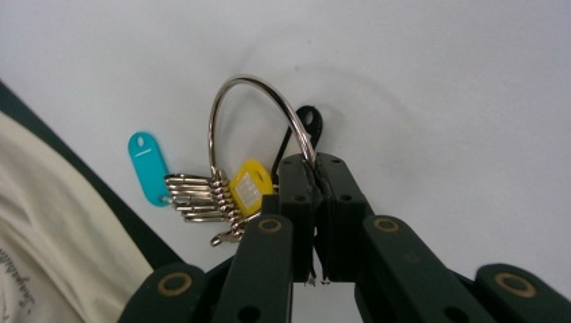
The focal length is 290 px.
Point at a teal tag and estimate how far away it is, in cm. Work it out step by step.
Location: (148, 166)
Edges: (137, 132), (164, 205)
Apparent size = √((164 − 137)² + (205 − 132)²) = 78 px
Actual size ≈ 4.9 cm
Depth = focal length × actual size ÷ apparent size = 290 × 4.9 ÷ 78 = 18.2 cm
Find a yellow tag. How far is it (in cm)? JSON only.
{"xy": [251, 187], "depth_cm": 15.9}
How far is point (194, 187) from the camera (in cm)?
17.5
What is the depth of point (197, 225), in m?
0.186
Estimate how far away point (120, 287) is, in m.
0.291
